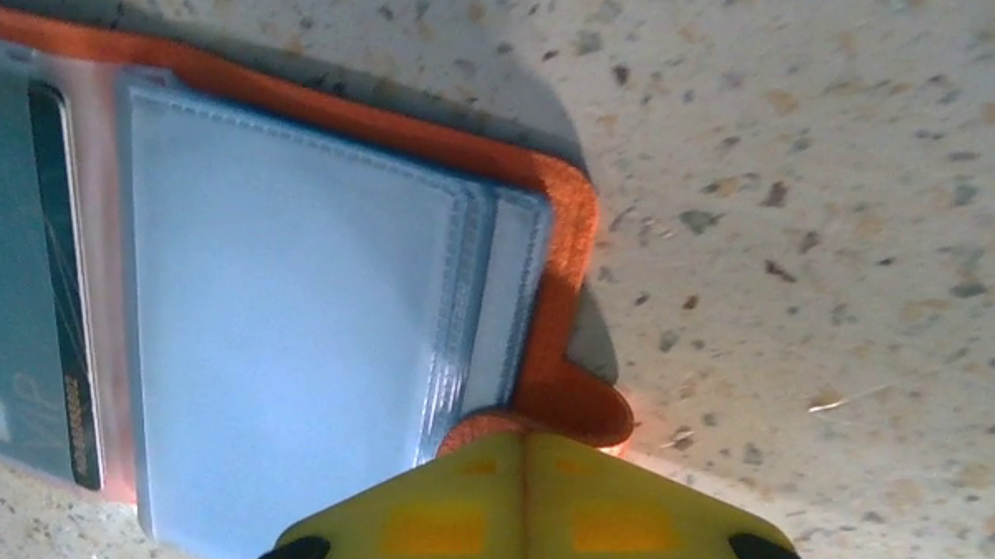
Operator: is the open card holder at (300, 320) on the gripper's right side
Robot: No.
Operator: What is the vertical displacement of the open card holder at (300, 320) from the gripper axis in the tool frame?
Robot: 1.4 centimeters up.
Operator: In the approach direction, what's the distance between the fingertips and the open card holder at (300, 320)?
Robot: 1.6 centimeters.
